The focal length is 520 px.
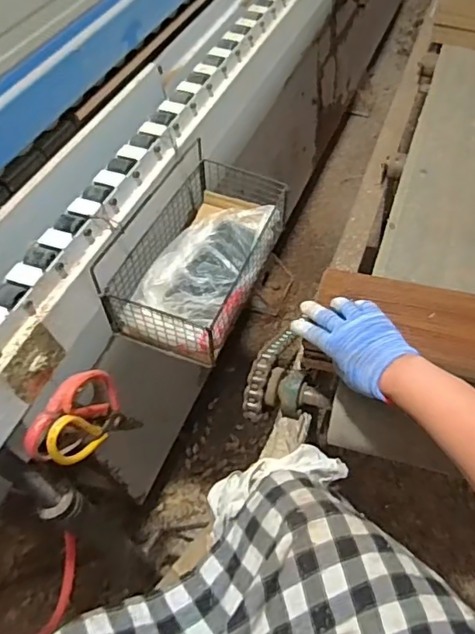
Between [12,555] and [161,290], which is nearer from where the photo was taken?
[161,290]

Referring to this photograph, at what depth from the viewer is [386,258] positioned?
800 millimetres

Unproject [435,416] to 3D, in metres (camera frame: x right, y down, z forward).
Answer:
(0.186, 0.091, 0.454)

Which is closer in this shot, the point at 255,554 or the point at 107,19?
the point at 255,554

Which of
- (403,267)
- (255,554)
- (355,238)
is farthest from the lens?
(355,238)

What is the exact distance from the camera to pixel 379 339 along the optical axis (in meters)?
0.555

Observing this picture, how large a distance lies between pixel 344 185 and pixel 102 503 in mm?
1360

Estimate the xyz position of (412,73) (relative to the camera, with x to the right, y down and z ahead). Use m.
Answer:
(0.464, -0.644, 1.259)

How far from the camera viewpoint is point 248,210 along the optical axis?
0.771 m

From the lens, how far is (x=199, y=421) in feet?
4.735

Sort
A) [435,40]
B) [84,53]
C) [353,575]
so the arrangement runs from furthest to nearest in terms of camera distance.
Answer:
1. [435,40]
2. [84,53]
3. [353,575]

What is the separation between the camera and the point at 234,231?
73.9 centimetres

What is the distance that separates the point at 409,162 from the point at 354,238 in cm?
18.1

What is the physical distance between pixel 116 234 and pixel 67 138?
0.544ft

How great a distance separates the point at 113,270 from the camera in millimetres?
627

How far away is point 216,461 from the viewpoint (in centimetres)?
137.8

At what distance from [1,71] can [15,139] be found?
0.070m

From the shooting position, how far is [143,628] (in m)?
0.614

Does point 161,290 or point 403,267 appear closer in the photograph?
point 161,290

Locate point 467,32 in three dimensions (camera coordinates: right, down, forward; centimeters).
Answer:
(58.0, -71.9, 117.1)

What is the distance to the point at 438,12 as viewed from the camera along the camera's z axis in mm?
1183

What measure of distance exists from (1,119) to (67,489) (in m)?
0.442

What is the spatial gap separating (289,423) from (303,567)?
0.202 metres
